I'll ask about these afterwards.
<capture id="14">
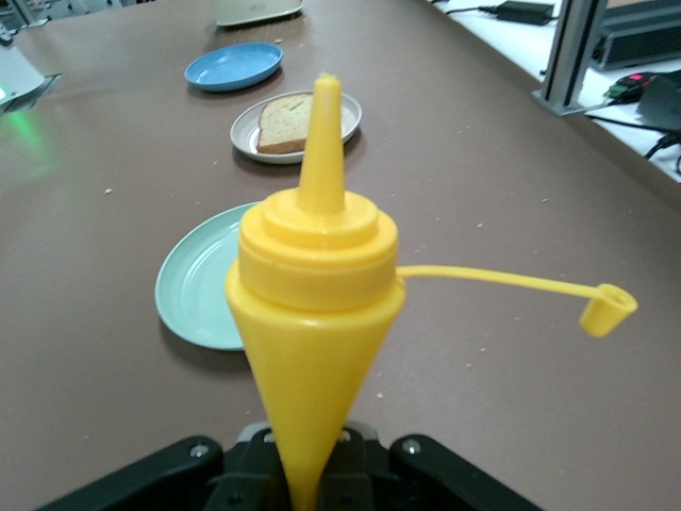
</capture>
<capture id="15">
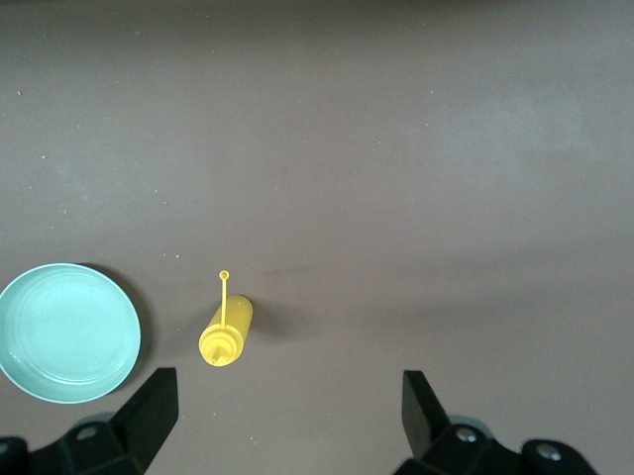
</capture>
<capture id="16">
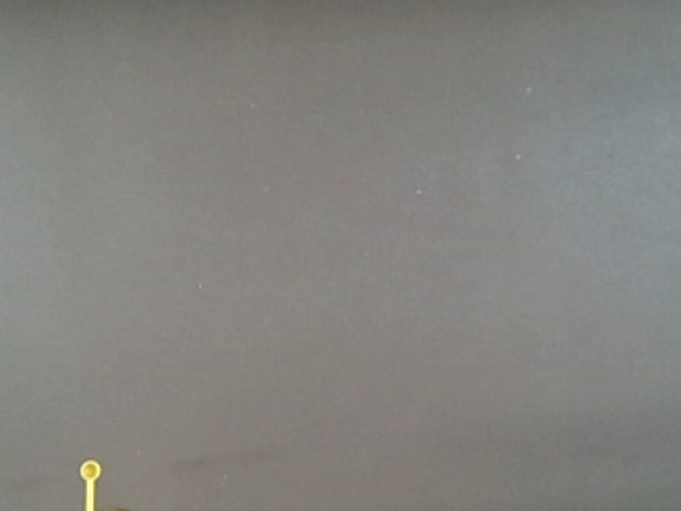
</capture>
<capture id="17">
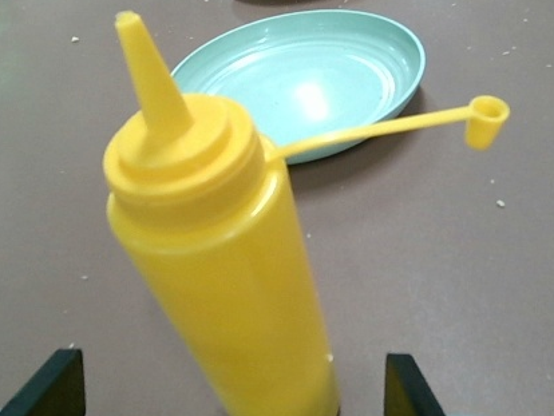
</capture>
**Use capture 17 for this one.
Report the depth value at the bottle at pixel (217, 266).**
The depth is 123 millimetres.

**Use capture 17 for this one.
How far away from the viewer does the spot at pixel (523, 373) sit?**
Estimated at 218 millimetres.

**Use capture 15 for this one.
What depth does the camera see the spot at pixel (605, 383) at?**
About 597 millimetres from the camera.

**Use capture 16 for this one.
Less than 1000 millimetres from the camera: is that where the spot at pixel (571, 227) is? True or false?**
true

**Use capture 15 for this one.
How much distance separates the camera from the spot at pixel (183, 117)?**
The camera is 524 millimetres from the spot at pixel (183, 117).

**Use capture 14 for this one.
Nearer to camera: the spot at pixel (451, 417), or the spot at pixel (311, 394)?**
Should be the spot at pixel (311, 394).

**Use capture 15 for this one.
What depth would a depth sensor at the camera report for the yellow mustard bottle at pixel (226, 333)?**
Close to 408 millimetres.

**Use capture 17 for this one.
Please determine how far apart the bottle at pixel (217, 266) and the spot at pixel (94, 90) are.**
I'd say 407 millimetres.

